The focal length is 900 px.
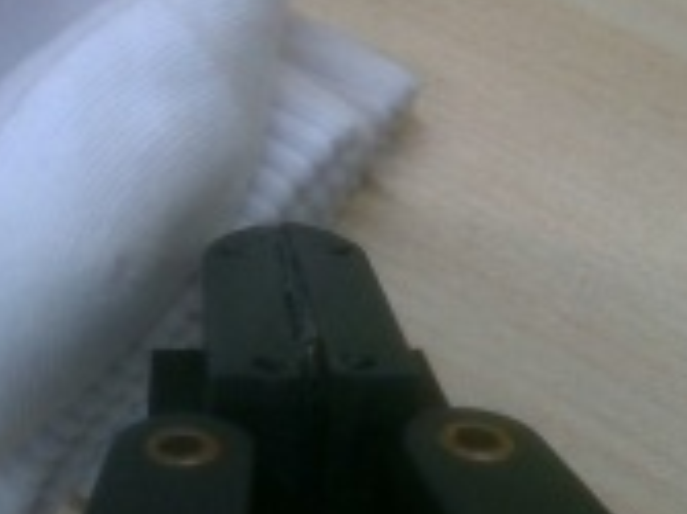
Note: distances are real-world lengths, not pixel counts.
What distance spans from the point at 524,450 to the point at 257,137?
0.04 metres

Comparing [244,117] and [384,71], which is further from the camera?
[384,71]

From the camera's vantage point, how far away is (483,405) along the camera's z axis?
12.5 centimetres

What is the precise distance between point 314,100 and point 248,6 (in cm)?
1.4

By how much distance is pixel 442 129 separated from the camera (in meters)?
0.13

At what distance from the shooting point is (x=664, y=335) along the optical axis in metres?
0.12

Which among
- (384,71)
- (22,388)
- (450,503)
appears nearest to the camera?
(450,503)

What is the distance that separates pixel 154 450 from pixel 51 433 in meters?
0.03

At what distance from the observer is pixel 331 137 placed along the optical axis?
0.10m

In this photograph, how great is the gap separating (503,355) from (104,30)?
0.230 feet

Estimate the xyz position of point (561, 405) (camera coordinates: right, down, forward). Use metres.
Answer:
(0.028, 0.019, 0.124)

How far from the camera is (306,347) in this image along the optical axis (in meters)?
0.08

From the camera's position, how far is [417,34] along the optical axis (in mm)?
134

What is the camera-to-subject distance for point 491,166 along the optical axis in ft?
0.43

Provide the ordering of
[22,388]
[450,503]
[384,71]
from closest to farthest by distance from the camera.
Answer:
[450,503]
[22,388]
[384,71]

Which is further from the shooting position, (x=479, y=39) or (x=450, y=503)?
(x=479, y=39)

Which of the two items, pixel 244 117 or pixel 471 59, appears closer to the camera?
pixel 244 117

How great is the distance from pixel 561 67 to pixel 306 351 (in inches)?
2.84

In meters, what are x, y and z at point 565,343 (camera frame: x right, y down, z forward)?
(0.029, 0.011, 0.126)

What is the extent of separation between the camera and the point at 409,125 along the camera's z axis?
0.432 ft

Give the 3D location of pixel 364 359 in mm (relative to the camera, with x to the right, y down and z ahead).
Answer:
(1, 8, 75)

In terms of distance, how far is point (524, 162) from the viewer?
0.13m
